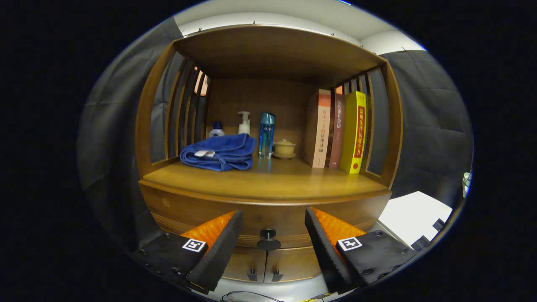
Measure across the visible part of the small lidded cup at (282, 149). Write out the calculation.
Physical size ≈ 7.5 cm
Opposite edges: (273, 149), (294, 149)
Size in pixels = 294 - 273 = 21 px
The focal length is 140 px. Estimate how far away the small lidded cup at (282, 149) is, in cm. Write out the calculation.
Depth = focal length · physical size / size in pixels = 140 · 7.5 / 21 = 50.0 cm
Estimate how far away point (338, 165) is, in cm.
40.8
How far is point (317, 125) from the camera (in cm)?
38.3
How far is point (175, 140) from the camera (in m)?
0.318
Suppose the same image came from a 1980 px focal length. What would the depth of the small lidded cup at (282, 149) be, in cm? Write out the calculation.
Depth = focal length · physical size / size in pixels = 1980 · 7.5 / 21 = 707.1 cm
